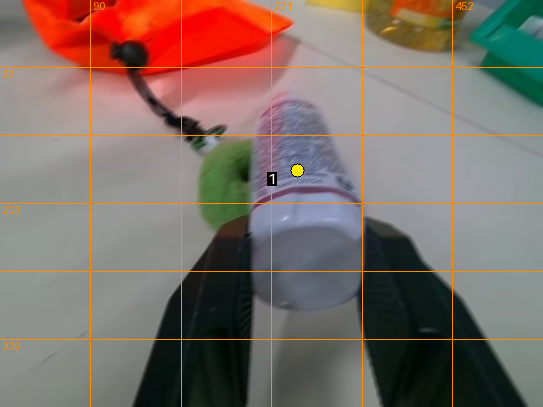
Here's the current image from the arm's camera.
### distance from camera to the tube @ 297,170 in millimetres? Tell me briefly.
89 mm from the camera.

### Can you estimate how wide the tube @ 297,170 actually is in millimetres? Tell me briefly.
28 mm, roughly.

